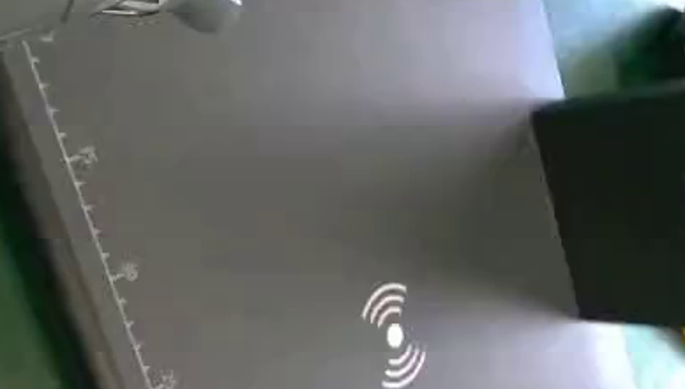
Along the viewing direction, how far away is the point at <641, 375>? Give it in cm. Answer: 62.9 centimeters
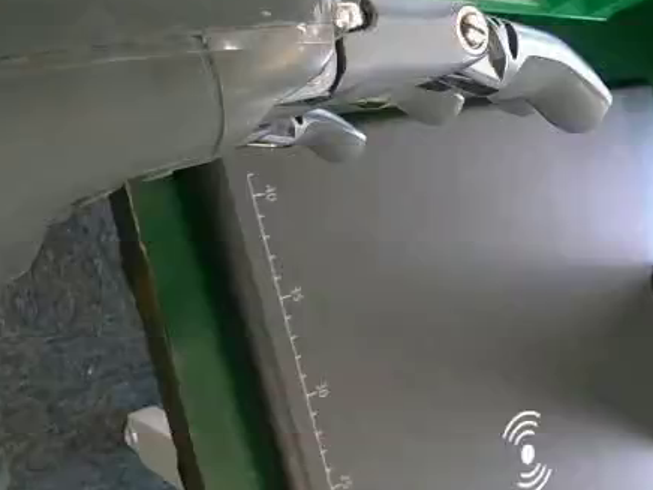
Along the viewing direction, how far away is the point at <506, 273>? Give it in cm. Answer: 39.3 centimeters
